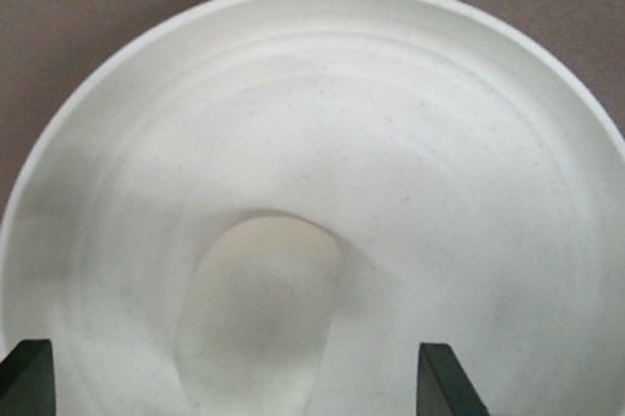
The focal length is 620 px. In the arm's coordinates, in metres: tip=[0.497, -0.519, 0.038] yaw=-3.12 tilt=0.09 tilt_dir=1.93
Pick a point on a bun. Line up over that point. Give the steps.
Bun: pixel (257, 327)
Where the gripper would land: (238, 337)
Error right in the image ≈ 0.006 m
Error up in the image ≈ 0.003 m
Image right, in the arm's axes = (cos(yaw), sin(yaw)) = (cos(-3.12), sin(-3.12)) = (-1.000, -0.022)
Image up, in the arm's axes = (-sin(yaw), cos(yaw)) = (0.022, -1.000)
Move = error right × image right + error up × image up = 0.006 × (-1.000, -0.022) + 0.003 × (0.022, -1.000) = (-0.006, -0.003) m
Target = tip + move = (0.497, -0.519) + (-0.006, -0.003) = (0.491, -0.522) m
Distance to move = √((-0.006)² + (-0.003)²) = 0.007 m
Lined up before moving (within 0.02 m)? 0.007 < 0.02, so yes
